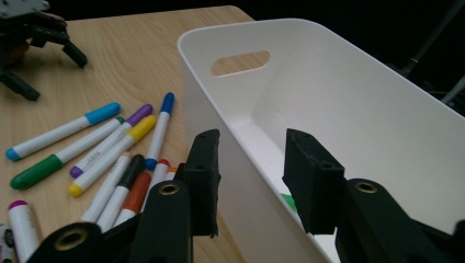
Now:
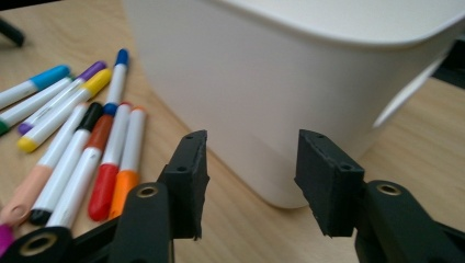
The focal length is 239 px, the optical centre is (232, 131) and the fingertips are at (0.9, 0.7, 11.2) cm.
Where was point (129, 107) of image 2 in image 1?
[167, 167]
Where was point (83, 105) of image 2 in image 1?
[127, 156]
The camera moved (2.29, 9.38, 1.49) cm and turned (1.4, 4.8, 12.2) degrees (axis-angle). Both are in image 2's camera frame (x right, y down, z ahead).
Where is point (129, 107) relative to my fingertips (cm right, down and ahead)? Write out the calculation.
In image 1: (167, 167)
Lens distortion: small
Without the rotation = (167, 167) rotated by (-1.4, -4.8, -12.2) degrees = (155, 189)
Parallax in y = 189 - 107 = 82 px
Pixels from centre = 189 - 131 = 58 px
Depth = (focal length * move down - pixels from centre * move ahead) / parallax = (239 * 9.38 - 58 * 1.49) / 82 = (2241.82 - 86.42) / 82 = 2155.4 / 82 = 26.3 cm
Right of the camera = (x - centre x) * depth / focal length = (129 - 232) * 26.3 / 239 = -11.3 cm
Down from the camera = (y - centre y) * depth / focal length = (107 - 131) * 26.3 / 239 = -2.6 cm
Offset = (right, down, depth) - fingertips = (-11.3, -2.6, 26.3) - (0.9, 0.7, 11.2) = (-12.2, -3.3, 15.1) cm
Between the fingers? no
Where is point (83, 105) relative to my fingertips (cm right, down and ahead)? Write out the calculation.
In image 1: (127, 156)
Lens distortion: small
Without the rotation = (127, 156) rotated by (-1.4, -4.8, -12.2) degrees = (111, 188)
Parallax in y = 188 - 105 = 83 px
Pixels from centre = 188 - 131 = 57 px
Depth = (focal length * move down - pixels from centre * move ahead) / parallax = (239 * 9.38 - 57 * 1.49) / 83 = (2241.82 - 84.93) / 83 = 2156.89 / 83 = 26.0 cm
Right of the camera = (x - centre x) * depth / focal length = (83 - 232) * 26.0 / 239 = -16.2 cm
Down from the camera = (y - centre y) * depth / focal length = (105 - 131) * 26.0 / 239 = -2.8 cm
Offset = (right, down, depth) - fingertips = (-16.2, -2.8, 26.0) - (0.9, 0.7, 11.2) = (-17.1, -3.5, 14.8) cm
Between the fingers? no
